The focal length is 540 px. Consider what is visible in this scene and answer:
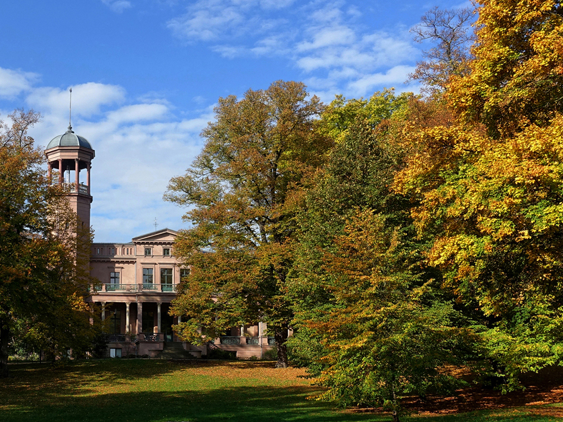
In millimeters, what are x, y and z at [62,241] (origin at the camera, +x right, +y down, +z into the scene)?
(-14874, 2077, 37552)

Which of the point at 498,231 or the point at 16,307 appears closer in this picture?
the point at 498,231

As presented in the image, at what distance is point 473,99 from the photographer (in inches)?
691

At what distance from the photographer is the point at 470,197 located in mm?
15113

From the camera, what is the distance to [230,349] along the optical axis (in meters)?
48.7

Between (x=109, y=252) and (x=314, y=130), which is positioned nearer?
(x=314, y=130)

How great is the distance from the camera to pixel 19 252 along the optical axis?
29.6 metres

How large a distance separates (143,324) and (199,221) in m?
23.7

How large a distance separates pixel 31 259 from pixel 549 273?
84.8 ft

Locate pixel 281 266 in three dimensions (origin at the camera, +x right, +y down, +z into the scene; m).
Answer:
(0.01, 3.36, 32.84)

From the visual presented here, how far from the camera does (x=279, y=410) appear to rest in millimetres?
20555

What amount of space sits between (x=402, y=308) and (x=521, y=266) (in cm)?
417

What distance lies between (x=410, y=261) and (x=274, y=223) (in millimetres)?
14137

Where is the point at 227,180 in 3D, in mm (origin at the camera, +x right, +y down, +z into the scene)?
(-3701, -2121, 37391)

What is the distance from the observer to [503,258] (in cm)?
1636

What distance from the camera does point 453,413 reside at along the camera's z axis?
18579 millimetres

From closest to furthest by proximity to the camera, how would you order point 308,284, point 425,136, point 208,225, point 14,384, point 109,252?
point 425,136
point 308,284
point 14,384
point 208,225
point 109,252

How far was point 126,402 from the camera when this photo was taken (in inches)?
922

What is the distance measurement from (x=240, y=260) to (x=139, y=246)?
23977 millimetres

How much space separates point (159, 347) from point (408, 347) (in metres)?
35.4

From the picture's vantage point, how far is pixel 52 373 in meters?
33.9

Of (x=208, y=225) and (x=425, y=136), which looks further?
(x=208, y=225)

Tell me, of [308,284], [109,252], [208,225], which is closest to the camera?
[308,284]
